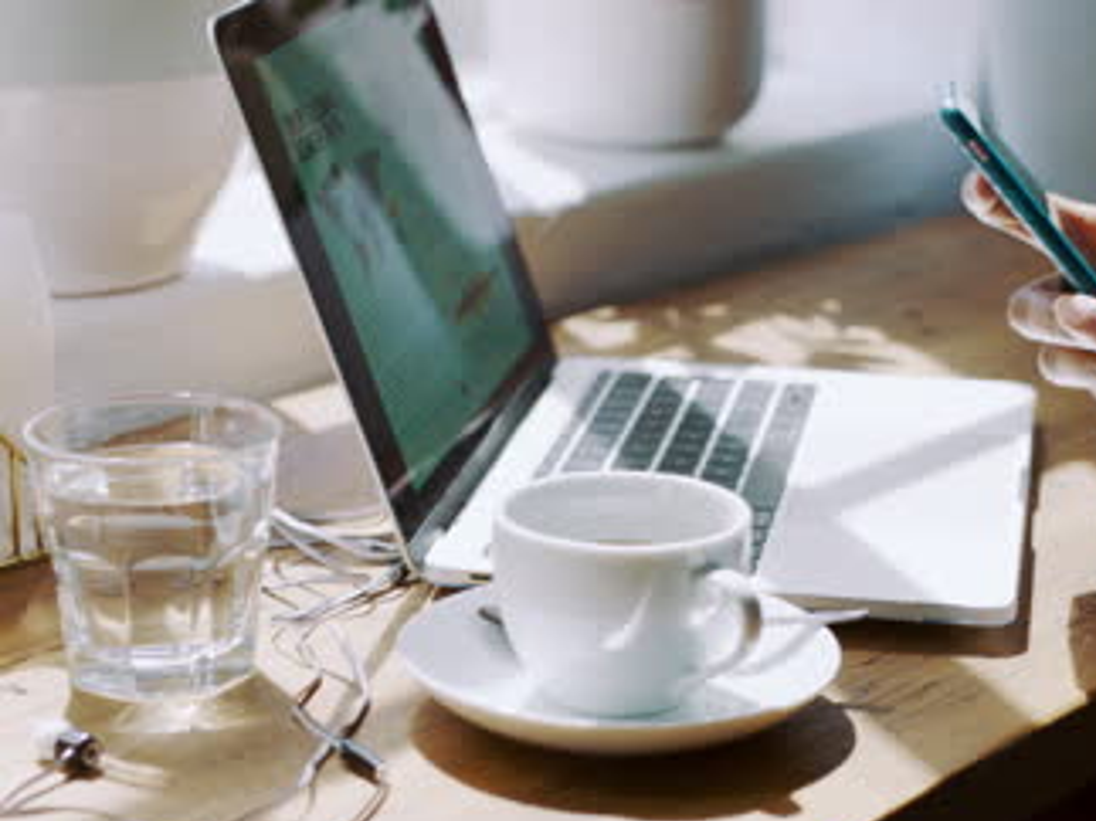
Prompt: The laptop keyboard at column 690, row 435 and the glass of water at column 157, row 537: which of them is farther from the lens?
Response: laptop keyboard

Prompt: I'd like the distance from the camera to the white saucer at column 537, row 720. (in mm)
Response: 952

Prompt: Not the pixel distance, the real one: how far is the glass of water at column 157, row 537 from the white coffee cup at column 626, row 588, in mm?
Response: 177

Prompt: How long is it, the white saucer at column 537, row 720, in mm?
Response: 149

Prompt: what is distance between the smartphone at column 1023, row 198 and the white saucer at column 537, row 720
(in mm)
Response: 285

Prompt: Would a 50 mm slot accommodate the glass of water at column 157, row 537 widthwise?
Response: no

